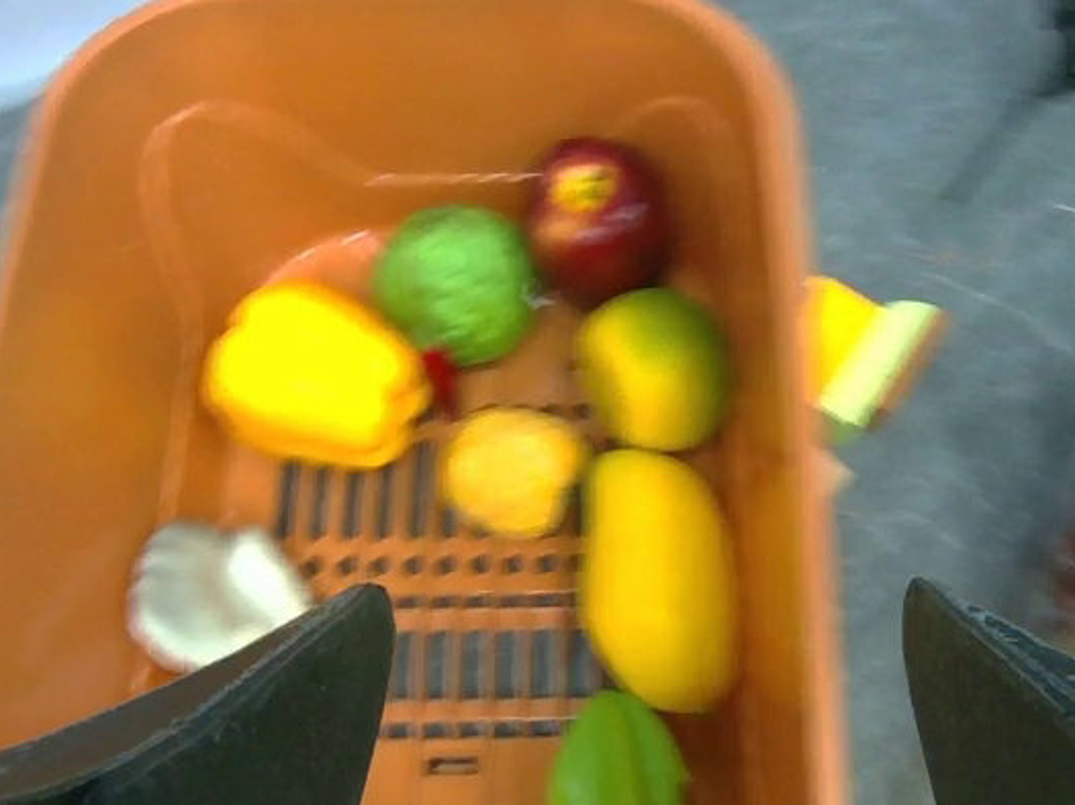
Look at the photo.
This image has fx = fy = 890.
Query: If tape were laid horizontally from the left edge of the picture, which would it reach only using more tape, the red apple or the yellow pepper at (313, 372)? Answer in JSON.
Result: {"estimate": "the red apple"}
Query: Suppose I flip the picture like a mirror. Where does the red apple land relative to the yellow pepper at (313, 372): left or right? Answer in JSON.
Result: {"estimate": "left"}
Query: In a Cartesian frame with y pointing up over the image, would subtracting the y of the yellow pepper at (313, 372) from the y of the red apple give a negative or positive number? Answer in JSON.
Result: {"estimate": "positive"}
